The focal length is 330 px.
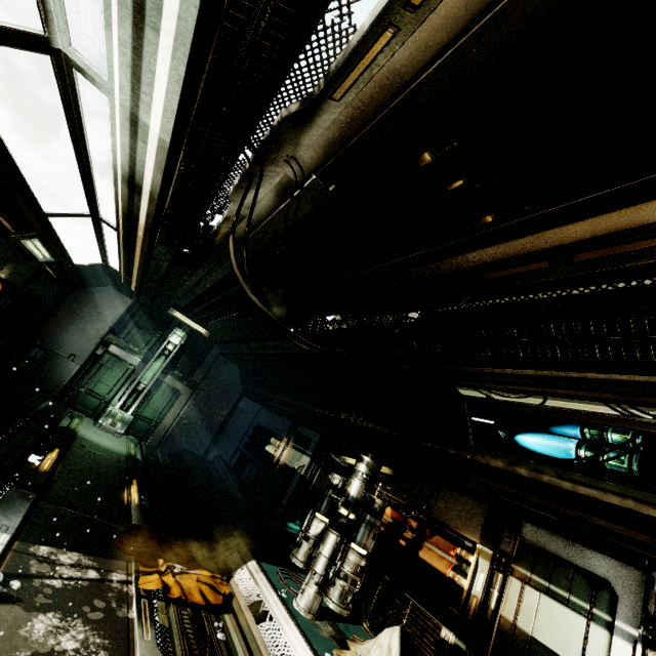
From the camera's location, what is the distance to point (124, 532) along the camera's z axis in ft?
16.9

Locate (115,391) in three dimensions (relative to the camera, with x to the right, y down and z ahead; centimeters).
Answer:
(-743, 220, 1145)

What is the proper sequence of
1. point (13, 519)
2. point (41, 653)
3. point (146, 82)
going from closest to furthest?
point (146, 82) < point (41, 653) < point (13, 519)

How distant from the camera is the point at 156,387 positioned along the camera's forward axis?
12.1 m

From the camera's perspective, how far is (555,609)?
13.2 feet

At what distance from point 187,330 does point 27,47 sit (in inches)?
421

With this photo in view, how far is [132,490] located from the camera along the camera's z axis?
7043mm

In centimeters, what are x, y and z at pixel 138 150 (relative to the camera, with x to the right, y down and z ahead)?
(-181, -170, 314)

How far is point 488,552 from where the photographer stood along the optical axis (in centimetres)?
487

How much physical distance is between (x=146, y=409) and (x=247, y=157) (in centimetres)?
1168

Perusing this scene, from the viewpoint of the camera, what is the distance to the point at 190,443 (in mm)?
12586

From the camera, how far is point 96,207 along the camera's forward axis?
5.13m

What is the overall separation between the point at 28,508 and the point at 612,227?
23.6 ft

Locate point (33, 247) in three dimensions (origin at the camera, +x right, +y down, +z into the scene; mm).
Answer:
(-5671, -1549, 6312)

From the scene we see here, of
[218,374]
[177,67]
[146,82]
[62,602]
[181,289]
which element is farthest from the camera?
[218,374]

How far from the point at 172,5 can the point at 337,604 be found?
20.6 ft

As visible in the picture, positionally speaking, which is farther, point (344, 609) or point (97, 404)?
point (97, 404)

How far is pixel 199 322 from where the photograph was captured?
1305 centimetres

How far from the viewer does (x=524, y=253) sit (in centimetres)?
284

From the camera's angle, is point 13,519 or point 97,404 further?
point 97,404

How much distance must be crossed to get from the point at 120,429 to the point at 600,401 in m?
12.4

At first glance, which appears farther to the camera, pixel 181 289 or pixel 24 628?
pixel 181 289

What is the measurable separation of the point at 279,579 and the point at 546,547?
4.12 meters
